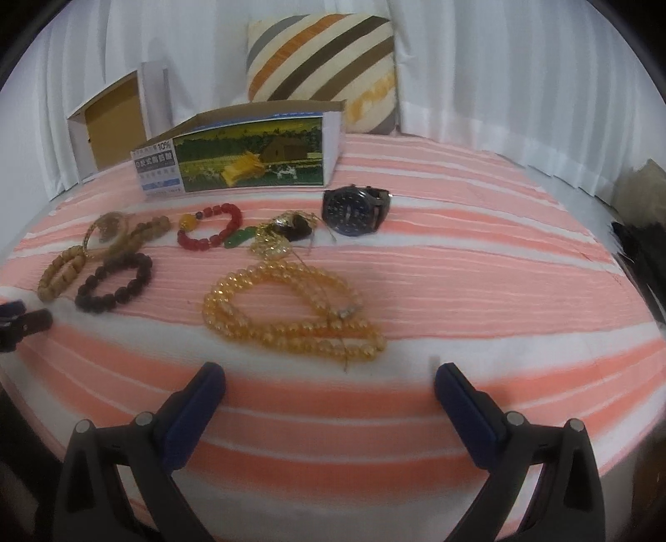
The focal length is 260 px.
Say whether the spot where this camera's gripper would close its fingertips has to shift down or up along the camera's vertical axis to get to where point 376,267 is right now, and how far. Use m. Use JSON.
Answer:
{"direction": "up", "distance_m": 0.049}

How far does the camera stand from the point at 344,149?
413 millimetres

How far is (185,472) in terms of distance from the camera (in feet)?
0.241

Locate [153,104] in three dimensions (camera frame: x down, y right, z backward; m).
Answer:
(-0.513, -0.494, -0.451)

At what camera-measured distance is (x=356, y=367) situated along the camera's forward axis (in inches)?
4.51

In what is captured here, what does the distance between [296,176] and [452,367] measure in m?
0.239

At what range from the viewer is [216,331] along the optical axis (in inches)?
5.05

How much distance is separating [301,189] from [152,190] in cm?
21.7

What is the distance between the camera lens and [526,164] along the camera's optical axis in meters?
0.507

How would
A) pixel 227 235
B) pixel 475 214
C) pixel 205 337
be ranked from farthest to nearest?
pixel 475 214, pixel 227 235, pixel 205 337

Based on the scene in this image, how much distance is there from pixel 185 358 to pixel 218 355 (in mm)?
20

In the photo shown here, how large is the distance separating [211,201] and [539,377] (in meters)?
0.325

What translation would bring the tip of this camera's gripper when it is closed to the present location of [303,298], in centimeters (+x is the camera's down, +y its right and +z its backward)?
(-3.0, -1.5, -1.7)

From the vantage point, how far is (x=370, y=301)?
14.5 centimetres

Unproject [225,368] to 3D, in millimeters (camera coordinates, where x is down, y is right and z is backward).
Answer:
(40, -50, -113)

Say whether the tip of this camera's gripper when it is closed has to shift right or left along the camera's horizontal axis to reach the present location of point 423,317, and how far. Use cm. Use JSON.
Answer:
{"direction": "right", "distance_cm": 5.2}

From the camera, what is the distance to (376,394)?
0.342 ft

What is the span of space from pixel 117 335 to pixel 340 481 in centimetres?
15.3

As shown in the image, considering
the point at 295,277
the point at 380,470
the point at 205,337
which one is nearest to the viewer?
the point at 380,470

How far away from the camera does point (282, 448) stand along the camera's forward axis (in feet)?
0.284

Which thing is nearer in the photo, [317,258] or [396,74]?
[317,258]

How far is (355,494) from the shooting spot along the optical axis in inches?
2.86

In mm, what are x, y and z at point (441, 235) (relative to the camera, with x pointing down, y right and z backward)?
(-43, 95, -199)

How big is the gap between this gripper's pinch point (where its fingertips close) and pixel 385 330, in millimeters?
31

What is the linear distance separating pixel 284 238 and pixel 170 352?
0.112 metres

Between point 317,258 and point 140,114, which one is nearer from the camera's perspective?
point 317,258

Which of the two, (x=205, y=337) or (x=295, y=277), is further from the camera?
(x=295, y=277)
